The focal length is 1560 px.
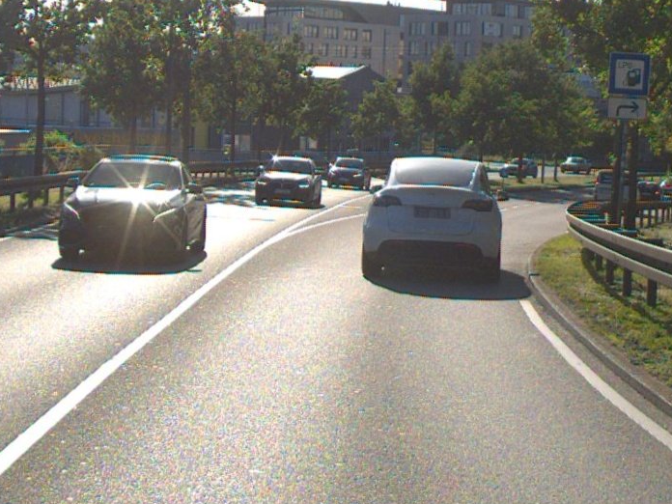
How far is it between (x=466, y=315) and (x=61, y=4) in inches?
971

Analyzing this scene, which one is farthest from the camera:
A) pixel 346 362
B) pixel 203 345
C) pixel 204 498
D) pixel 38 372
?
pixel 203 345

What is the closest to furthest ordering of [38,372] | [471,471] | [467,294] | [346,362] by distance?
[471,471]
[38,372]
[346,362]
[467,294]

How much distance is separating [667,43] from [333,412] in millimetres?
18911

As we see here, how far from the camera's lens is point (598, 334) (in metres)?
14.0

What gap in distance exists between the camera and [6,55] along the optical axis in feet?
125

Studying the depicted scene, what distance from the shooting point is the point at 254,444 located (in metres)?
8.85

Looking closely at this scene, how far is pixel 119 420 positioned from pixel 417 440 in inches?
69.9

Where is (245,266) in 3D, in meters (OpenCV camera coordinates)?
(-1.31, 0.19, 22.70)

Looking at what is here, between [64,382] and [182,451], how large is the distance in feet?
8.63

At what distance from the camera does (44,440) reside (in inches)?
336

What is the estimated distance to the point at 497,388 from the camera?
432 inches

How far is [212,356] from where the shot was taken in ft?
40.0

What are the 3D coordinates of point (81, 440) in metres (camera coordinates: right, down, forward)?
(-1.38, 0.97, 8.59)

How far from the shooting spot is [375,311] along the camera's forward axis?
53.8 ft

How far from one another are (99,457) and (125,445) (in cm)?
42

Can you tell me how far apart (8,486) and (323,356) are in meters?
5.19

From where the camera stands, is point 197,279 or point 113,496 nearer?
point 113,496

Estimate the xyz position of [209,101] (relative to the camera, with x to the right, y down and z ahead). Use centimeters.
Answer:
(-534, -600, 6536)

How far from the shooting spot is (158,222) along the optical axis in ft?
74.4

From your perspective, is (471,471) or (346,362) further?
(346,362)

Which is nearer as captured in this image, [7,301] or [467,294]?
[7,301]

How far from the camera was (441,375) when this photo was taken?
37.5ft
